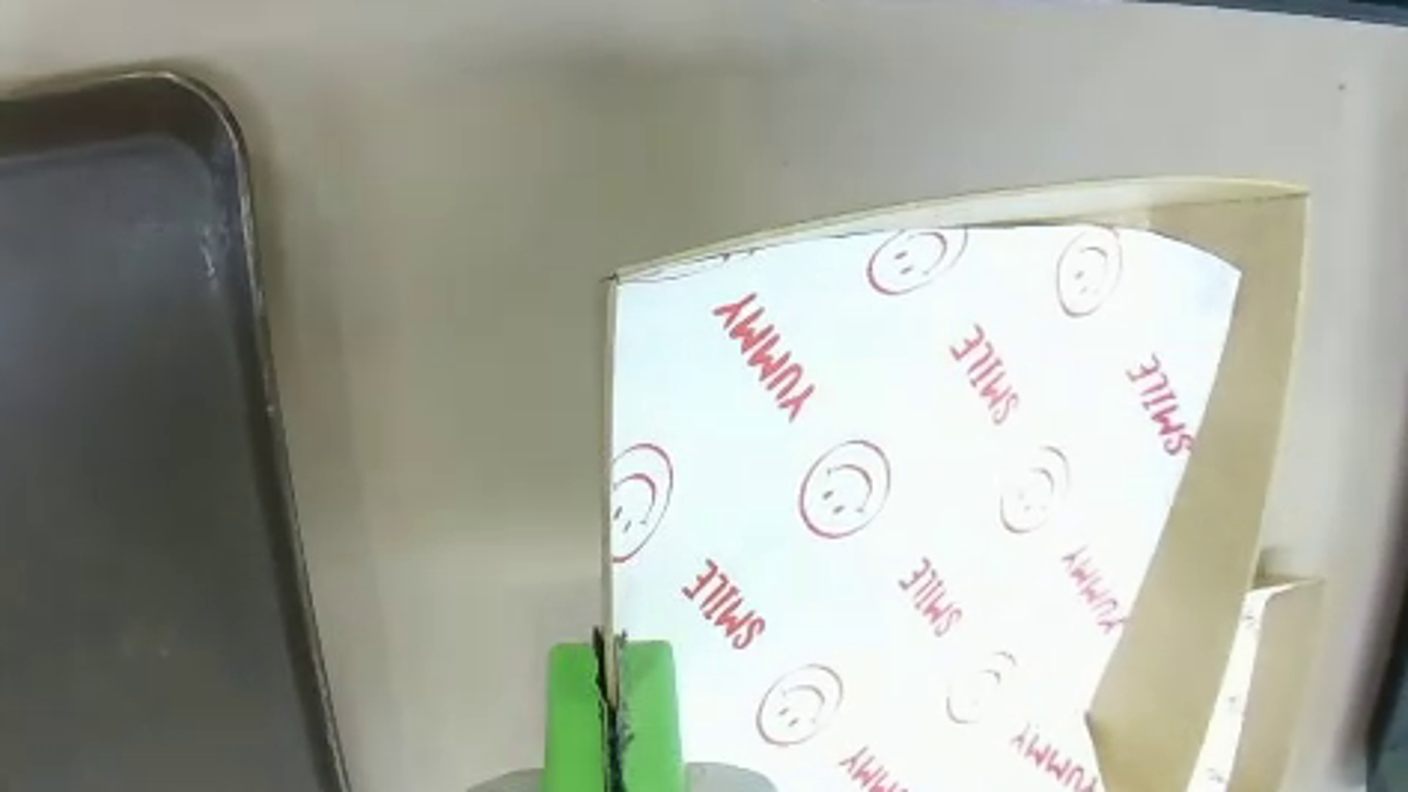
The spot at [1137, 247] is 18.8 cm above the tabletop.
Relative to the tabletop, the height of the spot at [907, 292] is 19.4 cm.
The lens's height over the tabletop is 34.7 cm.
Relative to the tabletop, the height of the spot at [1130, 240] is 18.8 cm.
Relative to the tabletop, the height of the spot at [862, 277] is 19.5 cm.
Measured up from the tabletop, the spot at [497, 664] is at 0.0 cm.
